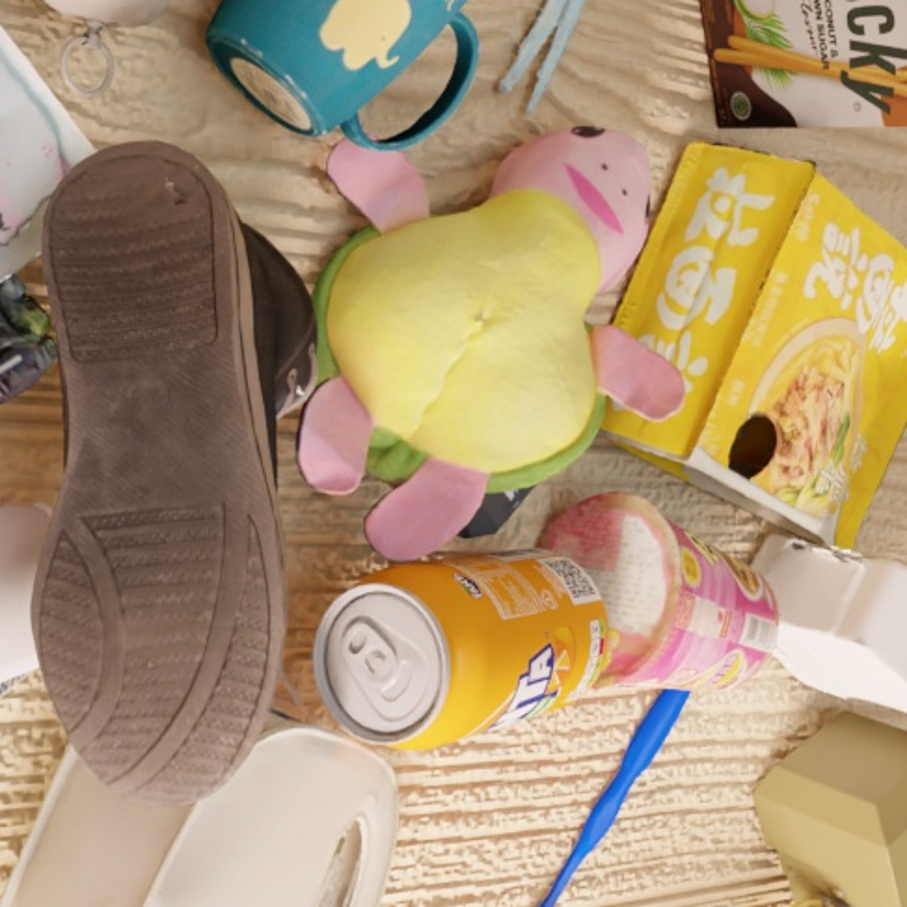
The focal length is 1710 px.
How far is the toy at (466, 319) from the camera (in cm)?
76.5
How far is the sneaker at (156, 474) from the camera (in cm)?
65.0
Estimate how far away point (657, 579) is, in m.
0.82
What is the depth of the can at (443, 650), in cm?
76.5
